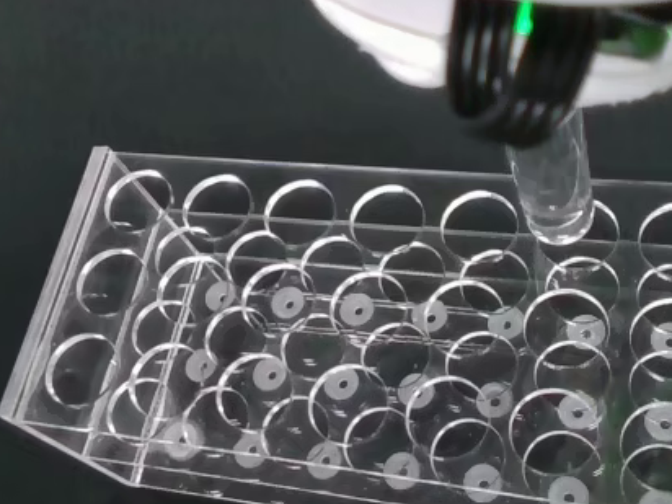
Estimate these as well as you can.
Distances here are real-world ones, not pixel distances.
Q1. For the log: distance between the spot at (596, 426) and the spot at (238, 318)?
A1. It's about 11.6 cm.

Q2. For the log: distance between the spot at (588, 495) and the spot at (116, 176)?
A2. It's about 15.7 cm.

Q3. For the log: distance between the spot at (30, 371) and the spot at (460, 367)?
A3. It's about 12.2 cm.

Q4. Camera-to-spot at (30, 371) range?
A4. The depth is 25.5 cm.

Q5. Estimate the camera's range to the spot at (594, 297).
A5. Around 29.1 cm.

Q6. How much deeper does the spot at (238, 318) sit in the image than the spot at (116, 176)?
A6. The spot at (238, 318) is 4.4 cm farther back.

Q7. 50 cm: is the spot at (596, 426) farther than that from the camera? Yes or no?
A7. No.

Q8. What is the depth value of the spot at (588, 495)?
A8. The spot at (588, 495) sits about 27.4 cm away.

